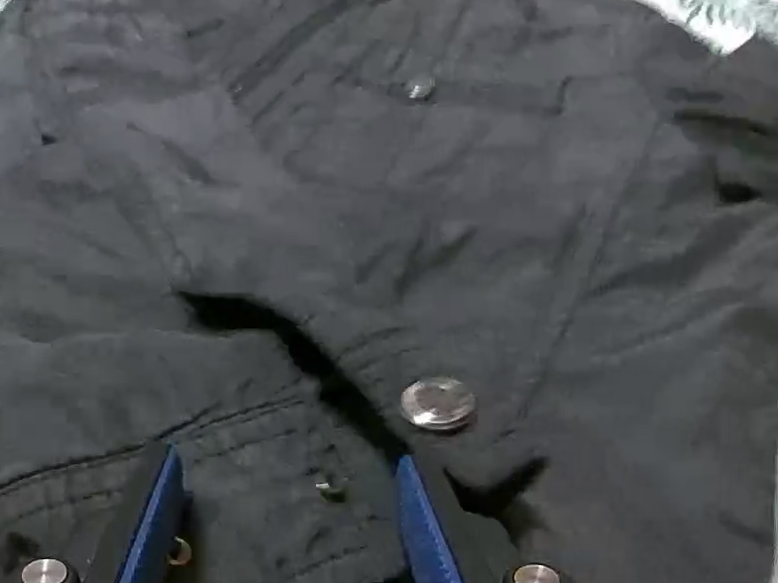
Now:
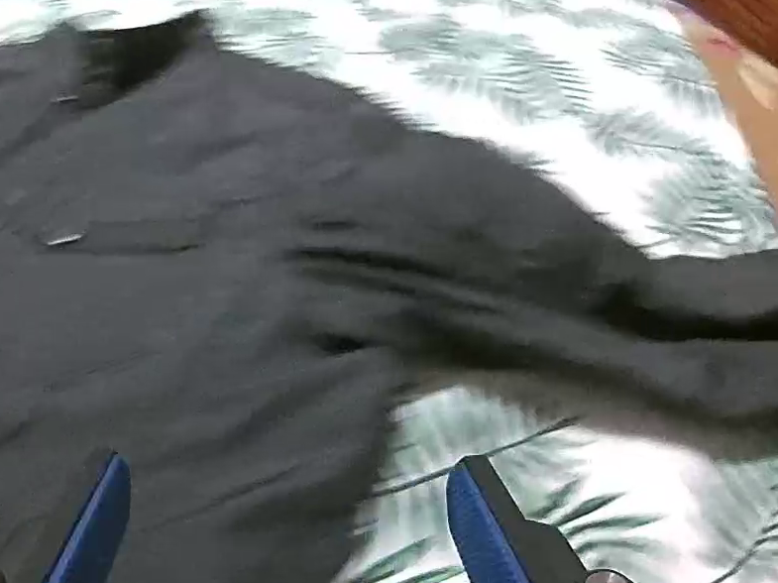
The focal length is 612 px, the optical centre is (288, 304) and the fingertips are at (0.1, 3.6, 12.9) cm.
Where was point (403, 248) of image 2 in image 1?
[769, 123]
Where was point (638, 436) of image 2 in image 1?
out of view
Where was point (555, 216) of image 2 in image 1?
out of view
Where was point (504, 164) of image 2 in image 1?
out of view
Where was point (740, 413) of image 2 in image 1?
out of view
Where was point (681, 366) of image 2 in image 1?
out of view
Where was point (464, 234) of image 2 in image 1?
out of view
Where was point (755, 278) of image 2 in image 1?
out of view
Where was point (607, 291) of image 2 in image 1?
out of view
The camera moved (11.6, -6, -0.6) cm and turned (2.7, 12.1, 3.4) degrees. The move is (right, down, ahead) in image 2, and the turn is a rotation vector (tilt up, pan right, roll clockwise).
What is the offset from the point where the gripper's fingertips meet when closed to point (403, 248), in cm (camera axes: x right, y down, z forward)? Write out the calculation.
Same point in image 1: (769, 123)
Lens distortion: too large to triangulate
Estimated depth ≈ 25.7 cm
Right of the camera = (x − centre x) × depth ÷ focal length = (403 − 288) × 25.7 ÷ 612 = 4.8 cm
Down from the camera = (y − centre y) × depth ÷ focal length = (248 − 304) × 25.7 ÷ 612 = -2.4 cm
Offset = (right, down, depth) − fingertips = (4.8, -2.4, 25.7) − (0.1, 3.6, 12.9) = (4.7, -6.0, 12.8) cm
Between the fingers? no
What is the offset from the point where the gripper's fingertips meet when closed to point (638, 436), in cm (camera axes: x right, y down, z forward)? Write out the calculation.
Same point in image 1: out of view, so can't triangulate
Estimated depth ≈ 22.8 cm
Right of the camera ≈ 15.1 cm
Down from the camera ≈ 5.7 cm
Offset = (right, down, depth) − fingertips = (15.1, 5.7, 22.8) − (0.1, 3.6, 12.9) = (15.0, 2.1, 9.9) cm
Between the fingers? no
